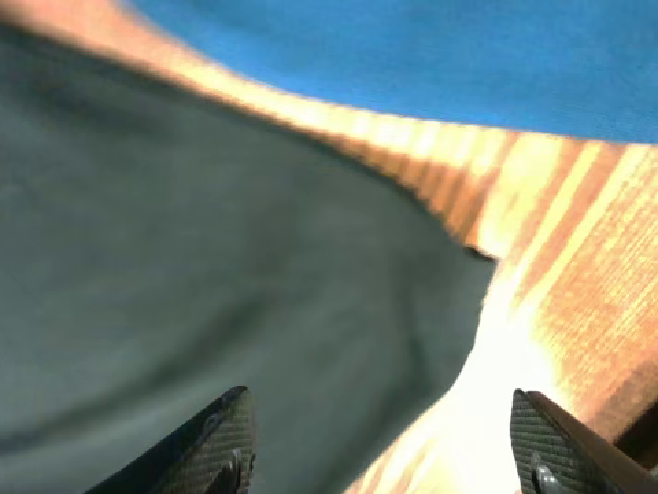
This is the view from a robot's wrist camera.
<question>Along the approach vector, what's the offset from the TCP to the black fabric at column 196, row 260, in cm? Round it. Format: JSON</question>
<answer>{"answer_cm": 10}</answer>
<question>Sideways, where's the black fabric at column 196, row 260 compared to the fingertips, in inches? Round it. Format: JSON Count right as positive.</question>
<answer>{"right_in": -3}</answer>
